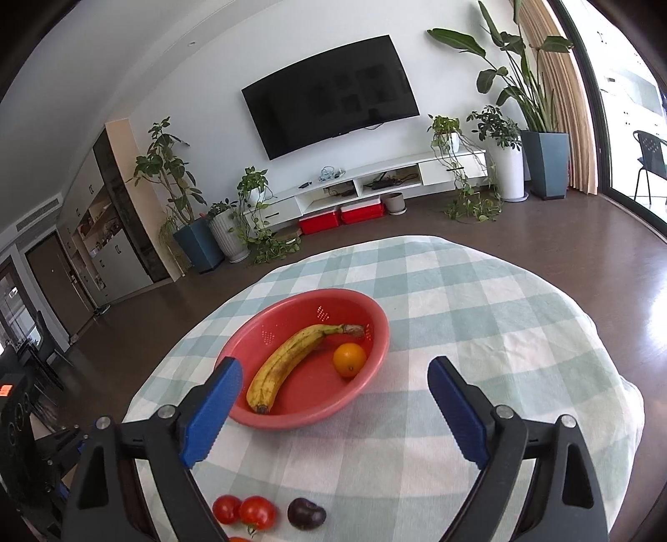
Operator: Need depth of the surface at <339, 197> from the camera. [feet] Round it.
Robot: Approx. 7 ft
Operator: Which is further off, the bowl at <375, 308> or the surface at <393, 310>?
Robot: The surface at <393, 310>
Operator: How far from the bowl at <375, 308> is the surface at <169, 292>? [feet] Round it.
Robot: Approx. 10 ft
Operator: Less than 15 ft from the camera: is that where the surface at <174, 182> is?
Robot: Yes
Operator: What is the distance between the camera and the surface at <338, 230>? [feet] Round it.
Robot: Approx. 7 ft
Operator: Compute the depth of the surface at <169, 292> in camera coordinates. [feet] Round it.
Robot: Approx. 8 ft
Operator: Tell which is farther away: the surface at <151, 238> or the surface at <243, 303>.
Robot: The surface at <151, 238>
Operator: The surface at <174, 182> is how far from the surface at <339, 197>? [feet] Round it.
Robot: Approx. 6 ft
